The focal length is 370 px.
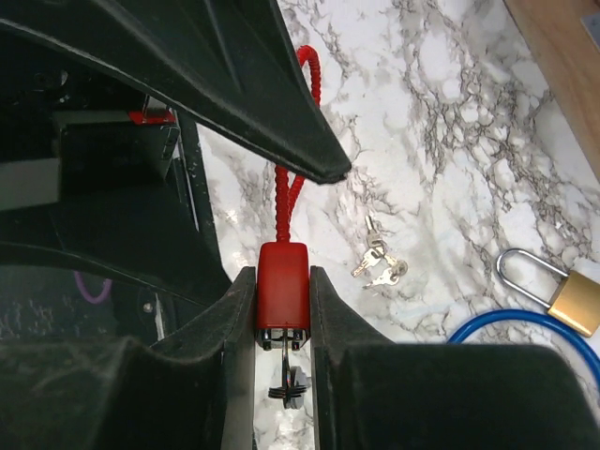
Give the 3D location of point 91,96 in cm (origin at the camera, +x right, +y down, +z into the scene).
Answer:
(-8.2, -5.1, 14.2)

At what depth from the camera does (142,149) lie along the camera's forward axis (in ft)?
0.551

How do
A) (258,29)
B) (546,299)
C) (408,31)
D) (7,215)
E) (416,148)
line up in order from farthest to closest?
(408,31) > (416,148) > (546,299) > (7,215) > (258,29)

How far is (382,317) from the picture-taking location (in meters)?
0.423

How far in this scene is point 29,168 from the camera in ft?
0.485

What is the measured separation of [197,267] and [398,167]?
0.357m

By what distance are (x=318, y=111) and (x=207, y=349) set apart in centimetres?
7.0

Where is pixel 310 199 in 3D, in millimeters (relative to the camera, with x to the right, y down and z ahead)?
(11, -36, 475)

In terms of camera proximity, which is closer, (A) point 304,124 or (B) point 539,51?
(A) point 304,124

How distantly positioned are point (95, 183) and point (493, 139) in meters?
0.456

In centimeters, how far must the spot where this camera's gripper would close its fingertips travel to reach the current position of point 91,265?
8.3

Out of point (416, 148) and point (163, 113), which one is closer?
point (163, 113)

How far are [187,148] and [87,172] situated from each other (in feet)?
1.252

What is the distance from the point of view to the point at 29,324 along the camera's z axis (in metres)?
0.483

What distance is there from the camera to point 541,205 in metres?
0.431

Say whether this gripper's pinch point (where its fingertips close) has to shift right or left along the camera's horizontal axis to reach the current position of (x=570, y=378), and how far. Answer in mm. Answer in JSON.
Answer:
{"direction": "right", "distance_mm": 30}

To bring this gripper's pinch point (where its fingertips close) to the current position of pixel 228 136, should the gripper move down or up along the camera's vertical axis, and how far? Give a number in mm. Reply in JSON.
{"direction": "up", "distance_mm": 43}

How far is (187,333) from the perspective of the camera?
8.2 centimetres

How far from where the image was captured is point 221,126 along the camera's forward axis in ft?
0.304

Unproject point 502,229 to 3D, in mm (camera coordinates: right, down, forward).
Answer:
(235, 3, 430)

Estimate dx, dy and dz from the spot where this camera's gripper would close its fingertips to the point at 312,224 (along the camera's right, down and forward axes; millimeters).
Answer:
(19, -23, 316)

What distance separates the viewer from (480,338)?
0.401 m

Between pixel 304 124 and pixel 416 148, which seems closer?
pixel 304 124

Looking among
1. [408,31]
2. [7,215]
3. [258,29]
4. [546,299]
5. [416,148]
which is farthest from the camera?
[408,31]

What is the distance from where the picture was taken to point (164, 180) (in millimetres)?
194

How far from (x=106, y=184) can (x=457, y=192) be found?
0.397 metres
